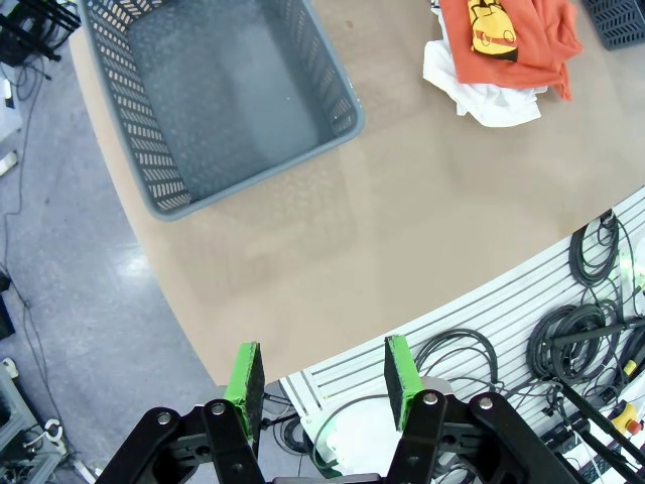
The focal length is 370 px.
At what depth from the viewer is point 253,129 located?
43.2 cm

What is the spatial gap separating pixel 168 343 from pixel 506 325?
125.7 cm

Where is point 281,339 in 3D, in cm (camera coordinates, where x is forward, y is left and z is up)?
(48.5, 5.5, -13.1)

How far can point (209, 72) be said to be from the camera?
415 mm

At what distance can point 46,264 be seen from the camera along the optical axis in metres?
1.28

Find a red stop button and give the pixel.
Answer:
[633,426]

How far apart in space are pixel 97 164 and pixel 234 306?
3.797 feet

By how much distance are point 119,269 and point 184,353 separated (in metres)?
0.43

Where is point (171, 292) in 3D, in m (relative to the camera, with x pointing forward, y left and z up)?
(0.463, 0.203, -0.067)

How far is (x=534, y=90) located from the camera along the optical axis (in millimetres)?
429

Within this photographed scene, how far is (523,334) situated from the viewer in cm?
68.3

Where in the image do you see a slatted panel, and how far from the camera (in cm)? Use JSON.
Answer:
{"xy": [474, 314], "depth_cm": 66.1}

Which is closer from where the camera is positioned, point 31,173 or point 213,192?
point 213,192

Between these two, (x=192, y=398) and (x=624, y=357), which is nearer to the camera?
(x=624, y=357)

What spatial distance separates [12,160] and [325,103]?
156.6 cm

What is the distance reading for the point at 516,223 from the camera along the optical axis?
486mm

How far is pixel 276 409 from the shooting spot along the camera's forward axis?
142.7 cm

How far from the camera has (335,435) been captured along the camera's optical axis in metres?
0.65

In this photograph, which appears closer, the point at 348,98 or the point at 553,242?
the point at 348,98
